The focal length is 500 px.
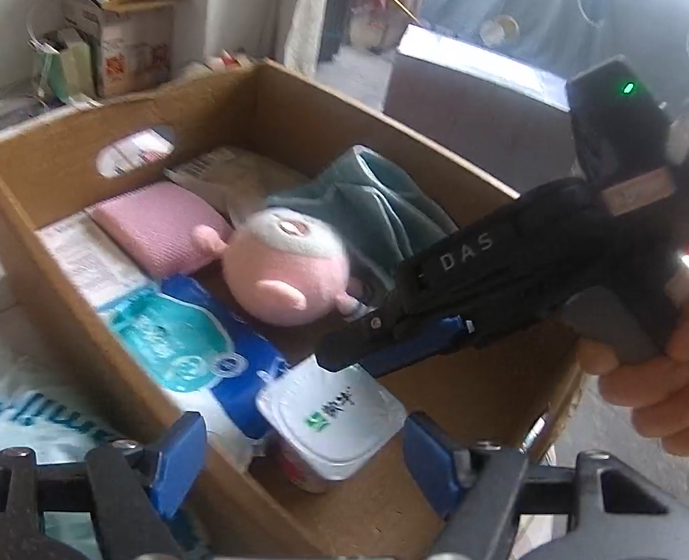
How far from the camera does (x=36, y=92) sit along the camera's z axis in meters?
1.427

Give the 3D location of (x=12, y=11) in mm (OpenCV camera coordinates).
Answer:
(-1181, -1013, 1315)

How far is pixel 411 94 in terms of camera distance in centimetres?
124.1

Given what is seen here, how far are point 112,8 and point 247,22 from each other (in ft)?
1.539

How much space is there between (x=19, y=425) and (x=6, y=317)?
0.647 feet

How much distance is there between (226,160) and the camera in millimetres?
430

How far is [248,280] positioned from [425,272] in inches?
5.79

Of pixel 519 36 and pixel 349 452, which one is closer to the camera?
pixel 349 452

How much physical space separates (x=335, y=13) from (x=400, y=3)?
728mm

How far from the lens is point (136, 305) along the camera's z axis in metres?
0.295

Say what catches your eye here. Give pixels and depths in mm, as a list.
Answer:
- white-lidded yogurt cup [329,425]: 236 mm
- cardboard box [33,245]: 211 mm
- blue tissue pack [192,345]: 278 mm

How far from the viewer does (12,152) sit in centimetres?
28.7

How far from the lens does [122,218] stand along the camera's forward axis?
0.355m

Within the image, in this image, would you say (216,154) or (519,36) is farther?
(519,36)

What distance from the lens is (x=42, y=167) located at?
0.317 meters

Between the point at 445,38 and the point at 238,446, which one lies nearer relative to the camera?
the point at 238,446

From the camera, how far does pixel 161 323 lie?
0.930 feet

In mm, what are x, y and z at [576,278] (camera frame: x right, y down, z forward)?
(94, -2, 185)
